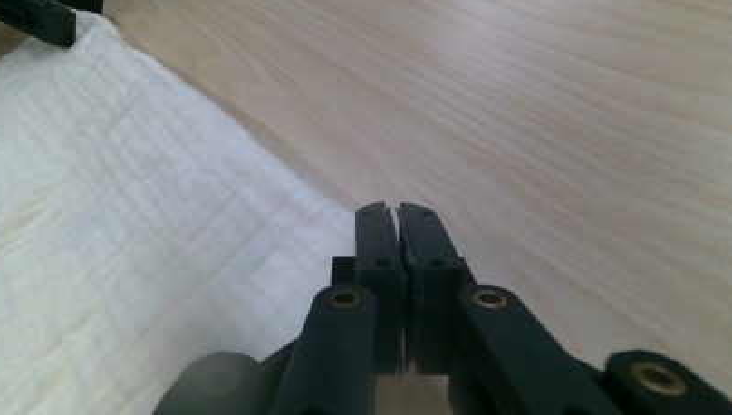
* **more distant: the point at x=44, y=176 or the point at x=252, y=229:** point at x=44, y=176
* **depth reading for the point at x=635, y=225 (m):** 0.120
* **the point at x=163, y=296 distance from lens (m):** 0.128
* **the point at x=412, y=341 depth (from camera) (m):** 0.079
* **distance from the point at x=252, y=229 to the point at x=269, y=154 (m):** 0.036
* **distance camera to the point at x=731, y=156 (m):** 0.127
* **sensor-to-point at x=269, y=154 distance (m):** 0.160
